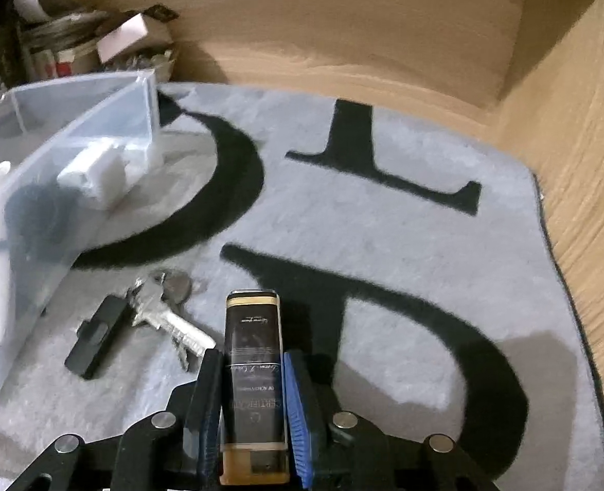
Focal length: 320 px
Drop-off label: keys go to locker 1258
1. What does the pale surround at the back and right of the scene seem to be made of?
It seems to be made of light wood or a wood-effect board.
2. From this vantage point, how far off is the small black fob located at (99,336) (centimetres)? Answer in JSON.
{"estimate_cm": 11.8}
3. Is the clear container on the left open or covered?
It is open at the top.
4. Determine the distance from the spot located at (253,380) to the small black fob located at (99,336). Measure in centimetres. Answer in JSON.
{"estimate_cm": 7.7}
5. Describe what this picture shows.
A black gripper is around a small black and gold item on a grey mat with large black letters, with keys and a clear plastic container to the left.
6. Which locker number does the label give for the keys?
The label gives locker 1258.
